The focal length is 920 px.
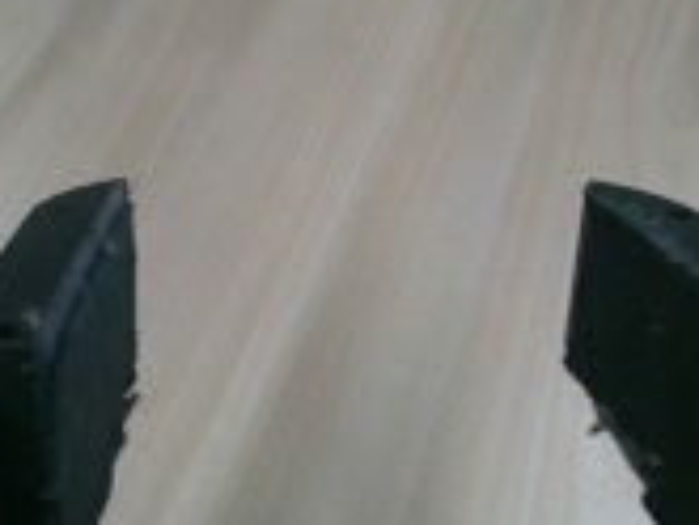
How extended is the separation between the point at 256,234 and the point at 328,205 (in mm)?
18

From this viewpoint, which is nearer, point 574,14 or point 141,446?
point 141,446

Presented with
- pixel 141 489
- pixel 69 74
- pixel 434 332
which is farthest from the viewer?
pixel 69 74

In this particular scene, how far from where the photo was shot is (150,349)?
189 millimetres

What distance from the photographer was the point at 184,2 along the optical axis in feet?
0.780

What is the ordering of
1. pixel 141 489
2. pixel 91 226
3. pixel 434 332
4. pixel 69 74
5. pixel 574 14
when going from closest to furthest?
pixel 91 226 → pixel 141 489 → pixel 434 332 → pixel 69 74 → pixel 574 14

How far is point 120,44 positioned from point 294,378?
9.9cm

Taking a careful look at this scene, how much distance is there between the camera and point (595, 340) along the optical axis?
0.335ft

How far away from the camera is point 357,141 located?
221mm

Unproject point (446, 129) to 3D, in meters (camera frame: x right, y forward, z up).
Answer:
(0.023, 0.226, 0.033)

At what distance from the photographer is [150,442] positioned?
7.09 inches

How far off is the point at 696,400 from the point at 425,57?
16.6 cm

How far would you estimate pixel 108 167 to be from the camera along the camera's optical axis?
8.24 inches

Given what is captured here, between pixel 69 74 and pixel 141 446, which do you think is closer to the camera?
pixel 141 446

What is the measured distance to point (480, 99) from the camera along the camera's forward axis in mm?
231

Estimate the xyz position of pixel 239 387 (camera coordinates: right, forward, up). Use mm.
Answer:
(-23, 188, -25)

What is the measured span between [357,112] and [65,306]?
15.5 cm

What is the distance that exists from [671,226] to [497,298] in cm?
11.3

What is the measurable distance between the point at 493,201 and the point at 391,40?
0.176 ft

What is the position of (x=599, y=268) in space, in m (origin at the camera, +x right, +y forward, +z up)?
(0.026, 0.100, -0.001)

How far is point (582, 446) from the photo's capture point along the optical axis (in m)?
0.190

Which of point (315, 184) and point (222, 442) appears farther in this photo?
point (315, 184)

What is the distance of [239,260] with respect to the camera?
0.202 m
